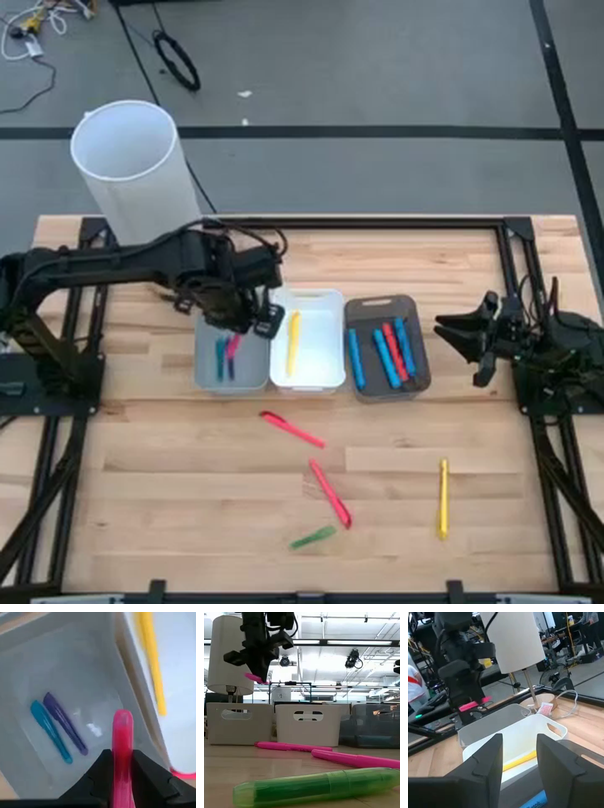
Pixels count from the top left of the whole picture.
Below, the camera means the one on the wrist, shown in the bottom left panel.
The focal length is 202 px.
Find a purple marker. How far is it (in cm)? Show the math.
Pixel: (65, 723)
Edge pixels: (45, 695), (86, 754)
Span in pixels = √((86 - 45)² + (754 - 695)²) = 72 px
True span ≈ 9.0 cm
Depth = focal length · true span / span in pixels = 202 · 9.0 / 72 = 25.2 cm
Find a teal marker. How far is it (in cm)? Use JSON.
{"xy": [51, 731], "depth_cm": 24.3}
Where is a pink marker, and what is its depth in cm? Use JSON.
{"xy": [121, 761], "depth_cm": 9.9}
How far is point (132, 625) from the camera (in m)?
0.226
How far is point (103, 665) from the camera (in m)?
0.234
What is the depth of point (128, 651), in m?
0.172
